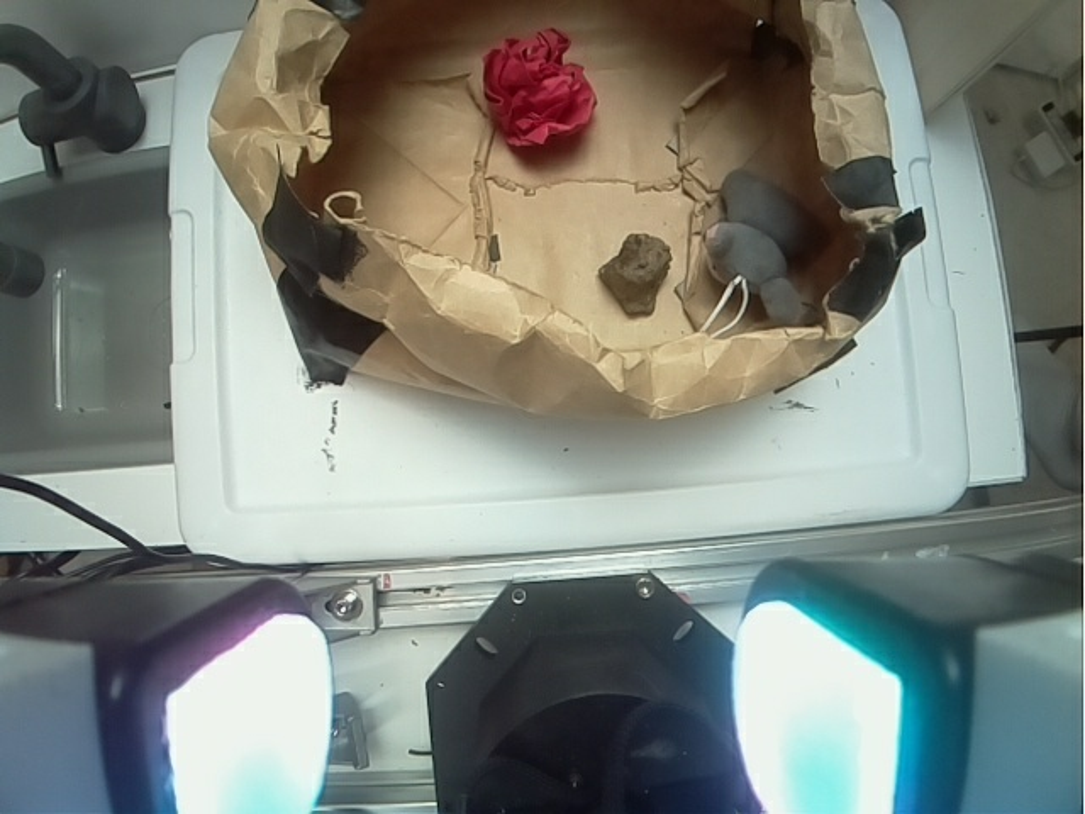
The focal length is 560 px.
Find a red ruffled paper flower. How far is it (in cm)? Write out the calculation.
Location: (539, 97)
Endpoints: (521, 40), (554, 136)
Size in the image = √((554 − 521)² + (136 − 40)²) = 102 px
True size ≈ 4.8 cm
Depth = focal length × true size ÷ size in the image = 560 × 4.8 ÷ 102 = 26.4 cm
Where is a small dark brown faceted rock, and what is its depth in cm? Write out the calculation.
Location: (634, 275)
Endpoints: (621, 306), (647, 234)
Size in the image = √((647 − 621)² + (306 − 234)²) = 77 px
True size ≈ 3.6 cm
Depth = focal length × true size ÷ size in the image = 560 × 3.6 ÷ 77 = 26.2 cm
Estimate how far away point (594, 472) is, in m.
0.281
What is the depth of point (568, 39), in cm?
27.4
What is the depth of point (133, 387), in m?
0.303
